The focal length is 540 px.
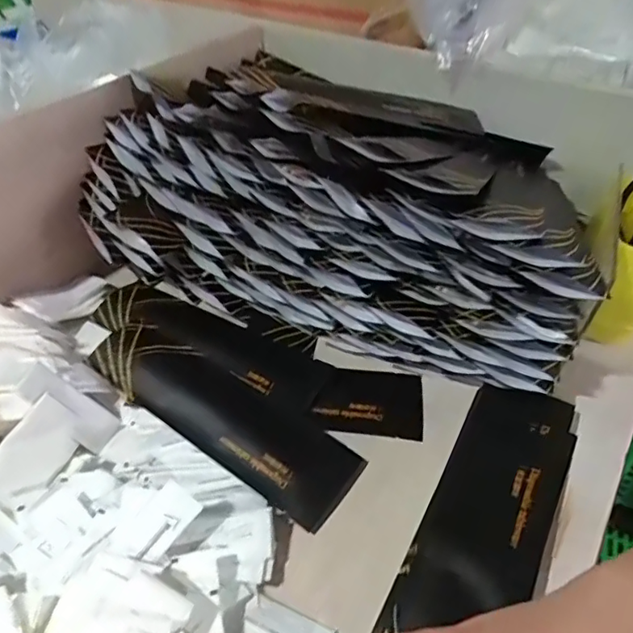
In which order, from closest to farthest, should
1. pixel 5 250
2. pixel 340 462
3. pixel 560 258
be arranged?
pixel 560 258, pixel 340 462, pixel 5 250

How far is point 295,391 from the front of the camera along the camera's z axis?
510 millimetres

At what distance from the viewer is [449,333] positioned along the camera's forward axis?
0.484 metres

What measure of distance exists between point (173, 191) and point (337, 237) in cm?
18.8

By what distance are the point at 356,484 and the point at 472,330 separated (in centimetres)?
16.4

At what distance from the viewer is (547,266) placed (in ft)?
1.319

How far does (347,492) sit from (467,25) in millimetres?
500

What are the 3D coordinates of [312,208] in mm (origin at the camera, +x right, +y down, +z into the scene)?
(-4, -102, 511)

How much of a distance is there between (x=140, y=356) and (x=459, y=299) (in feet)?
0.996

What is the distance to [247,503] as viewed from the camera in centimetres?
42.6

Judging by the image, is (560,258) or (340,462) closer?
(560,258)

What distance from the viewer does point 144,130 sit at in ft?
1.878

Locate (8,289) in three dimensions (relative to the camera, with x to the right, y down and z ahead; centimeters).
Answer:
(-33.6, -3.0, 59.1)

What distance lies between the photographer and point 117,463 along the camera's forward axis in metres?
0.457

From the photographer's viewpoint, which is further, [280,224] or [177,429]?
[280,224]

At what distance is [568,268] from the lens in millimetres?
400

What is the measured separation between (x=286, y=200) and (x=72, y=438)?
28.7 centimetres

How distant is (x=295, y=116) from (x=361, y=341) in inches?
8.68

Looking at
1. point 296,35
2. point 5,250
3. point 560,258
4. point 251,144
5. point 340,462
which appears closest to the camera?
point 560,258

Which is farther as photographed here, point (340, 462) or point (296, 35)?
point (296, 35)

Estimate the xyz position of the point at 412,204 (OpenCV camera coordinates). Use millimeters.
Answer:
(79, -92, 444)

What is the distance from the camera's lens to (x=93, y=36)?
2.280ft

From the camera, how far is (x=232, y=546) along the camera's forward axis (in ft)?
1.290
